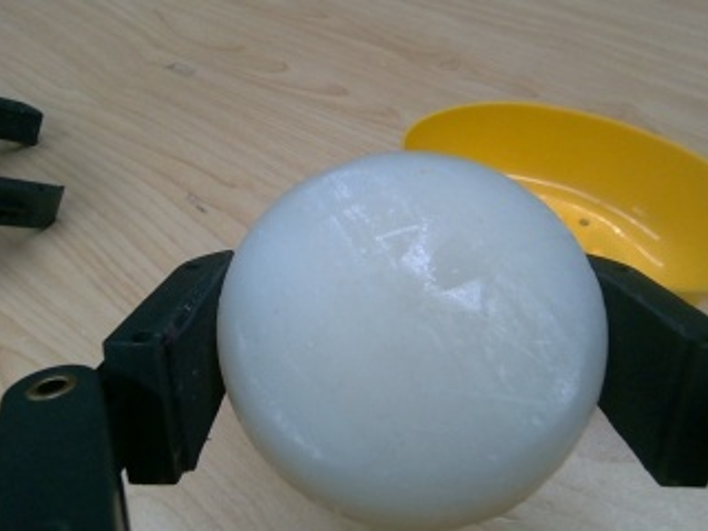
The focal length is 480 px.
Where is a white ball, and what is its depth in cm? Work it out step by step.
Location: (414, 337)
Opposite edges: (276, 203), (547, 474)
Apparent span = √((547 - 276)² + (474 - 203)²) = 383 px
Physical span ≈ 5.9 cm
Distance = focal length × physical span / apparent span = 480 × 5.9 / 383 = 7.4 cm
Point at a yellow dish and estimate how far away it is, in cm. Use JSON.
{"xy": [658, 213], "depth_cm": 18.4}
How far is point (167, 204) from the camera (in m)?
0.250
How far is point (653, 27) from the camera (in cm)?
31.1
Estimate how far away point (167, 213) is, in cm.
24.7
